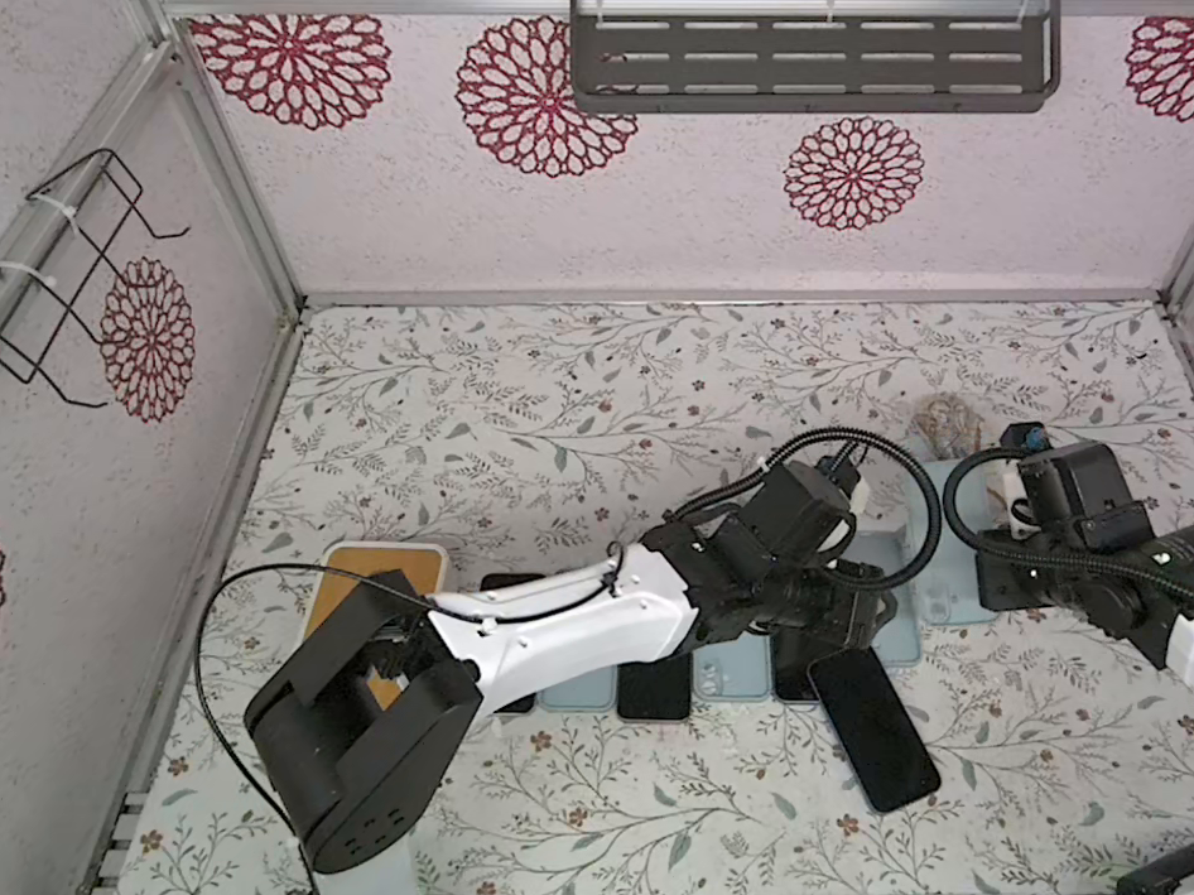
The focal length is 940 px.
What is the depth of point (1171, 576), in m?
0.569
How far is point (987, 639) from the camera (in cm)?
94.4
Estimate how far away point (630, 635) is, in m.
0.577
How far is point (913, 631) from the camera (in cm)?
94.1
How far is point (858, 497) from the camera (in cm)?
79.0
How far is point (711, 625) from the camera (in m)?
0.623
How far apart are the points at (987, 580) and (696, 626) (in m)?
0.268
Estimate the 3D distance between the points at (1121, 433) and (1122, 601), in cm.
59.3
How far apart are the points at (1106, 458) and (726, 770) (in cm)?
45.1
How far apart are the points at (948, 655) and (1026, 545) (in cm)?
24.4
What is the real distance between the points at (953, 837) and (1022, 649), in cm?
20.1
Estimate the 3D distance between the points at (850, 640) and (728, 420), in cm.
41.8
